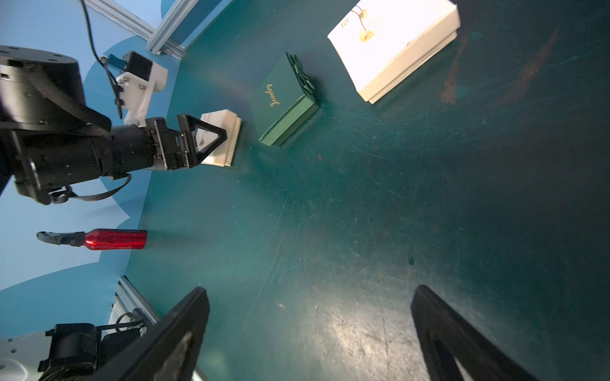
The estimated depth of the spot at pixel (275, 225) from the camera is 0.276 m.
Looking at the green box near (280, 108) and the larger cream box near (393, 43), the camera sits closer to the larger cream box.
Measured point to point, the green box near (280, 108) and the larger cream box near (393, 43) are 0.137 m apart.
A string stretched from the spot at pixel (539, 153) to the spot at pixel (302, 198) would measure 0.199 m.
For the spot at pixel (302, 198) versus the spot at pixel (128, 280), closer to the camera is the spot at pixel (302, 198).
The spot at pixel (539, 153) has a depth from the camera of 0.138 m.
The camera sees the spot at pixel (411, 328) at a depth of 0.161 m.
